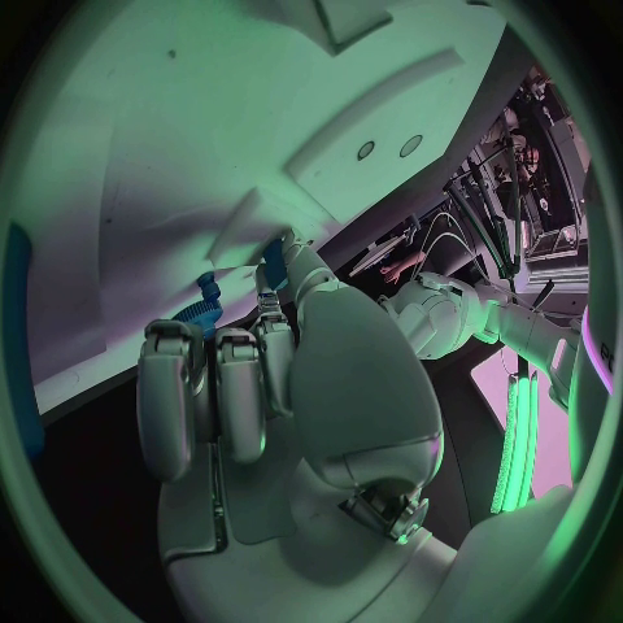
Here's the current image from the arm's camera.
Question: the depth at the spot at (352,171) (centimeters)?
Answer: 10

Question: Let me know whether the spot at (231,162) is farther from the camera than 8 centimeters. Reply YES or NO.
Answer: NO

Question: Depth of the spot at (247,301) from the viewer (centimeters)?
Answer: 26

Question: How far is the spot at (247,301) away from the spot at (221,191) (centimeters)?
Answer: 20

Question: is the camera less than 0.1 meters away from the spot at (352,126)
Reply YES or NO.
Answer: YES

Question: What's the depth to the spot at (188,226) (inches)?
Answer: 3

